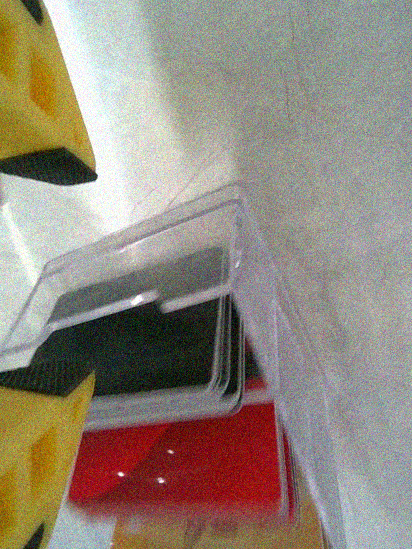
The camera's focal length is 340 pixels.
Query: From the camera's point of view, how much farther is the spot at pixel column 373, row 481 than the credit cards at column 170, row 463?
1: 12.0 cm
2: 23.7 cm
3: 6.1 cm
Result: 3: 6.1 cm
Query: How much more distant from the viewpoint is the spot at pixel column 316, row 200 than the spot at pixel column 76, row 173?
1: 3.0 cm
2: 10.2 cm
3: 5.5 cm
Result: 1: 3.0 cm
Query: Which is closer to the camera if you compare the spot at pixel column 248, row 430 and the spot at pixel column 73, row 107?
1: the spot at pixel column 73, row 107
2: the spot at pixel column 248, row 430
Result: 1: the spot at pixel column 73, row 107
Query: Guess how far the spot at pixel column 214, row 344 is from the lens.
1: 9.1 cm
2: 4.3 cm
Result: 1: 9.1 cm
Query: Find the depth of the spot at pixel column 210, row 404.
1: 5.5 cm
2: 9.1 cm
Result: 2: 9.1 cm
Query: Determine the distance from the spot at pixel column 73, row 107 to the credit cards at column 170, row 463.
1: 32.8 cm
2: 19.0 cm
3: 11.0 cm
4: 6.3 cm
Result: 3: 11.0 cm
